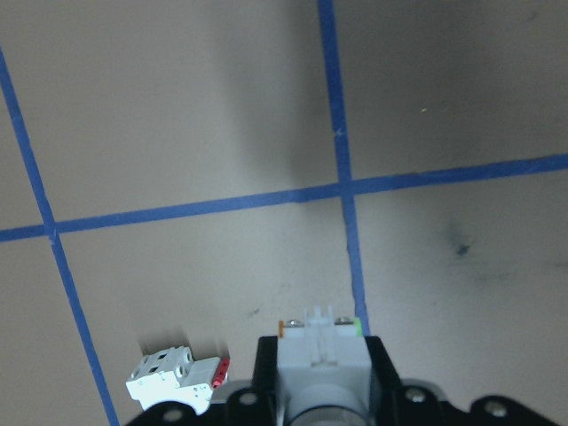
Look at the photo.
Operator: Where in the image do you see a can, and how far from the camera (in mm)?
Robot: This photo doesn't show any can.
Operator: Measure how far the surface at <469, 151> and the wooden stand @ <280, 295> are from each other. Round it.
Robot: I can't tell, because I don't see any wooden stand.
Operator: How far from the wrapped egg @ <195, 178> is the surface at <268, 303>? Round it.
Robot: The camera can't see the wrapped egg from here.
